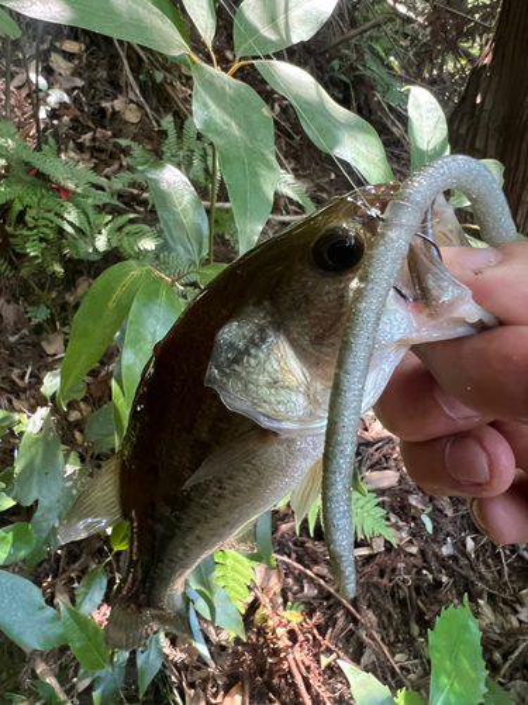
What's the camera's distance to the twig at pixel [345, 607], in mm? -> Somewhere near 440 millimetres.
need width of the twig at pixel [345, 607]
Give it in mm. -> 4 millimetres wide.
